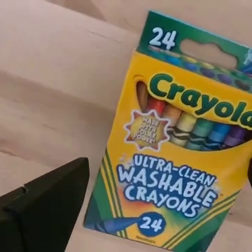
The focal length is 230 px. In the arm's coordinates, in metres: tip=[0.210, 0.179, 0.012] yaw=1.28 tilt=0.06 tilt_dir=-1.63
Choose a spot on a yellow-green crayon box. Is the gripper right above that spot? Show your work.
Yellow-green crayon box: pixel (190, 133)
Going straight down, the gripper lands at: (176, 164)
Offset right in the image ≈ 0.006 m
Offset up in the image ≈ 0.018 m
Image right, in the arm's axes = (cos(yaw), sin(yaw)) = (cos(1.28), sin(1.28)) = (0.287, 0.958)
Image up, in the arm's axes = (-sin(yaw), cos(yaw)) = (-0.958, 0.287)
Move = offset right · image right + offset up · image up = 0.006 · (0.287, 0.958) + 0.018 · (-0.958, 0.287) = (-0.016, 0.011) m
Goal = tip + move = (0.210, 0.179) + (-0.016, 0.011) = (0.194, 0.190) m
Length of the move = √((-0.016)² + 0.011²) = 0.019 m
Lined up (within 0.02 m)? 0.019 < 0.02, so yes
